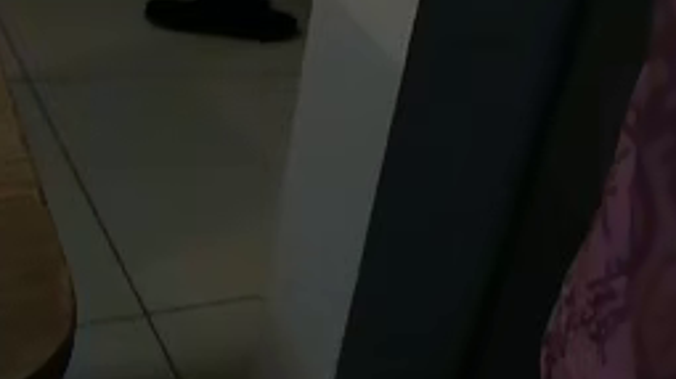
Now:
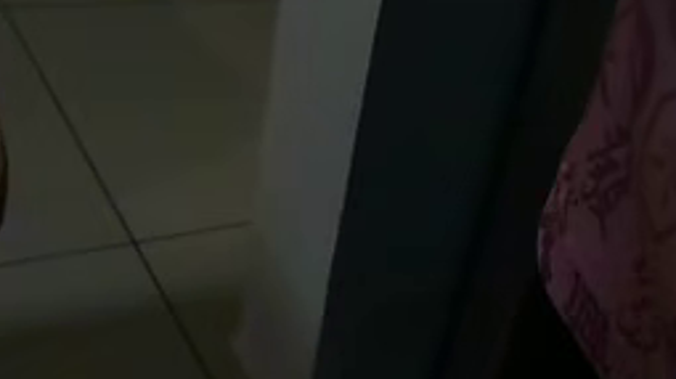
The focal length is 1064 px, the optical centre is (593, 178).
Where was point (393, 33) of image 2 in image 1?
[408, 123]
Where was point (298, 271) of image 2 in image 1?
[308, 350]
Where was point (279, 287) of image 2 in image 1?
[289, 365]
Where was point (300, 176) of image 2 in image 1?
[313, 257]
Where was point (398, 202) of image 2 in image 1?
[408, 285]
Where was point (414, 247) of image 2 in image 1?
[423, 328]
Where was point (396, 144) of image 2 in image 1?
[407, 229]
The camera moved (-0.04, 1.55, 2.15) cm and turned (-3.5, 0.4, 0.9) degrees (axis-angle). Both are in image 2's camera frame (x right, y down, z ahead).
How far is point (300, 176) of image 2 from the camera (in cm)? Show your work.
In image 1: (313, 257)
Lens distortion: small
With the camera's turn undone = (313, 257) rotated by (3.5, -0.4, -0.9) degrees = (307, 196)
Shift in y = 196 - 176 = 20 px
Pixels from centre = 196 - 178 = 18 px
Depth = (focal length * move down - pixels from centre * move ahead) / shift = (1064 * 1.55 - 18 * 2.15) / 20 = (1649.2 - 38.7) / 20 = 1610.5 / 20 = 80.5 cm
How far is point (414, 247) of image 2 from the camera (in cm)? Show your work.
In image 1: (423, 328)
Lens distortion: small
With the camera's turn undone = (423, 328) rotated by (3.5, -0.4, -0.9) degrees = (418, 265)
Shift in y = 265 - 247 = 18 px
Pixels from centre = 265 - 178 = 87 px
Depth = (focal length * move down - pixels from centre * move ahead) / shift = (1064 * 1.55 - 87 * 2.15) / 18 = (1649.2 - 187.05) / 18 = 1462.15 / 18 = 81.2 cm
